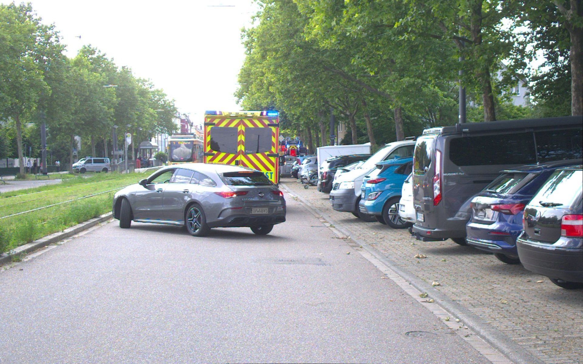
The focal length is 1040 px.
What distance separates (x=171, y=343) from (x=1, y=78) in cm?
6683

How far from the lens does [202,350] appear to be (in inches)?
334

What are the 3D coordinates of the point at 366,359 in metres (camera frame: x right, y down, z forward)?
(0.61, 1.42, 8.19)

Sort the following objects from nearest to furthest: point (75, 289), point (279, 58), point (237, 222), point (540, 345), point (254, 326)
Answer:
point (540, 345)
point (254, 326)
point (75, 289)
point (237, 222)
point (279, 58)

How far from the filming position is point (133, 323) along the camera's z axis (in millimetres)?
9745

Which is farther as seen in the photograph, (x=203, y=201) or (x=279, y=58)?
(x=279, y=58)

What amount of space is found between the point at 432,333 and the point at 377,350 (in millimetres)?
1165

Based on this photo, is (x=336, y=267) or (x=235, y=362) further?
(x=336, y=267)

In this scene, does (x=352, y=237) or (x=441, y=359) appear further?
(x=352, y=237)

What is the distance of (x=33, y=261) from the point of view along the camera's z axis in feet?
49.5

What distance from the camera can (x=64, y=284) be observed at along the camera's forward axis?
1250 cm

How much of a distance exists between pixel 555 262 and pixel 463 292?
1608mm

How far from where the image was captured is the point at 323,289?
12.5 metres

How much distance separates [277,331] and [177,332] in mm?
899

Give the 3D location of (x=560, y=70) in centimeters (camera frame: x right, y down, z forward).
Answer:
(1002, -398, 3851)

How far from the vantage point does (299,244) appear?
19.1 m

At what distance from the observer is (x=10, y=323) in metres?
9.66

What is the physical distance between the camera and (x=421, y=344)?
888cm

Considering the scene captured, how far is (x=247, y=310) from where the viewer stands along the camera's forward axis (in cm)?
1059

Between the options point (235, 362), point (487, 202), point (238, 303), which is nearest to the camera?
point (235, 362)

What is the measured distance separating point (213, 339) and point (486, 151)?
8296 millimetres

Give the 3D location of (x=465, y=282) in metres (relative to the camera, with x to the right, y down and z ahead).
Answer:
(2.21, 1.29, 13.04)

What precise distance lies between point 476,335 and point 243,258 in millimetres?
7263
